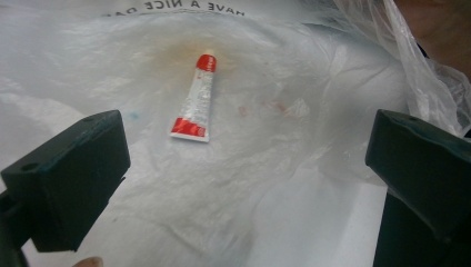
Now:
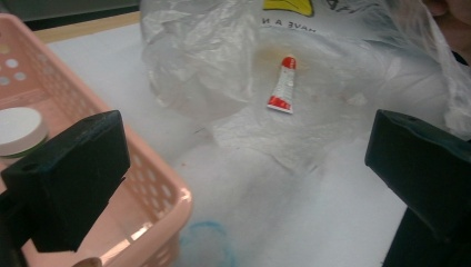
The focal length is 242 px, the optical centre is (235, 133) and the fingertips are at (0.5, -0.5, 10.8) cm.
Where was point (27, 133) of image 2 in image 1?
out of view
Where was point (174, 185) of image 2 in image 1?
out of view
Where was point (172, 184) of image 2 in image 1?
out of view
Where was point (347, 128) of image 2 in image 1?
[284, 157]
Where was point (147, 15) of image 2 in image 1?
out of view
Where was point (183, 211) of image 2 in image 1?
out of view
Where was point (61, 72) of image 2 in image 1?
out of view
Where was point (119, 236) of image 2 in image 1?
out of view
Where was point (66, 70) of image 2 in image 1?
out of view
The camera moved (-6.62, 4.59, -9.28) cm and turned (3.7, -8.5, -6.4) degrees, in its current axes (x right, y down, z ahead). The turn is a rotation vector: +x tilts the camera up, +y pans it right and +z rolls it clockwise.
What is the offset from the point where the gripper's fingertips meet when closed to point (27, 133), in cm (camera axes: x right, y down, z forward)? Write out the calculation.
Match in image 1: out of view, so can't triangulate
Estimated depth ≈ 17.2 cm
Right of the camera ≈ -15.0 cm
Down from the camera ≈ 0.0 cm
Offset = (right, down, depth) - fingertips = (-15.0, 0.0, 17.2) - (0.5, -0.5, 10.8) = (-15.5, 0.5, 6.4) cm
Between the fingers? no
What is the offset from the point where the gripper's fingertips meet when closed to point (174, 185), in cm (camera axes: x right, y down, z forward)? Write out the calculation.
Match in image 1: out of view, so can't triangulate
Estimated depth ≈ 12.8 cm
Right of the camera = (x - centre x) × depth / focal length = (174 - 235) × 12.8 / 242 = -3.2 cm
Down from the camera = (y - centre y) × depth / focal length = (185 - 133) × 12.8 / 242 = 2.8 cm
Offset = (right, down, depth) - fingertips = (-3.2, 2.8, 12.8) - (0.5, -0.5, 10.8) = (-3.7, 3.3, 2.0) cm
Between the fingers? no
